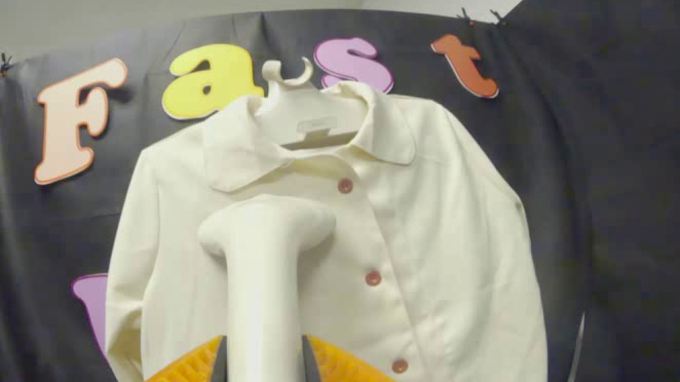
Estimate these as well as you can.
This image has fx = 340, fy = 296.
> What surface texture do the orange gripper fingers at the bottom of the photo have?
Ridged, with raised lines
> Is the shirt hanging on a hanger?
Yes, the shirt is hanging on a white hanger.
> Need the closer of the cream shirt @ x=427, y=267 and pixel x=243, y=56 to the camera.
the cream shirt @ x=427, y=267
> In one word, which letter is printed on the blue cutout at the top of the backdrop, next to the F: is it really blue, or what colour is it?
Yellow
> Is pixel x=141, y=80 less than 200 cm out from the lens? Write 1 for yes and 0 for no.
1
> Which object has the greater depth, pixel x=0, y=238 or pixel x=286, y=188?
pixel x=0, y=238
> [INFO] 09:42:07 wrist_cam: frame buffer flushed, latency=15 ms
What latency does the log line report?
The log line reports a latency of 15 ms.
